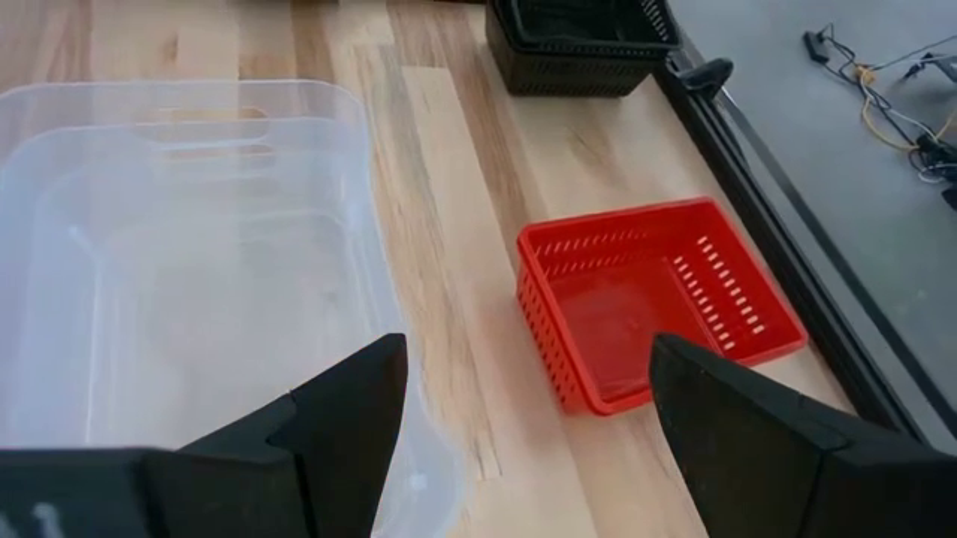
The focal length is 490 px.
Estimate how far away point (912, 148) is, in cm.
232.8
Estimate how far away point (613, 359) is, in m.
0.320
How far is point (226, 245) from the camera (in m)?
0.303
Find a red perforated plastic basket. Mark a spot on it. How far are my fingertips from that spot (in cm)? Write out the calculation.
Where the fingertips would meet: at (527, 354), depth: about 10.9 cm
Red perforated plastic basket: at (658, 301), depth: about 35.1 cm
Ahead = object depth - fingertip depth = 35.1 - 10.9 = 24.2 cm
Right of the fingertips: about 11.8 cm
Down from the fingertips: about 0.3 cm
Distance = sqrt(ahead^2 + right^2 + down^2) = sqrt(24.2^2 + 11.8^2 + 0.3^2) = 26.9 cm
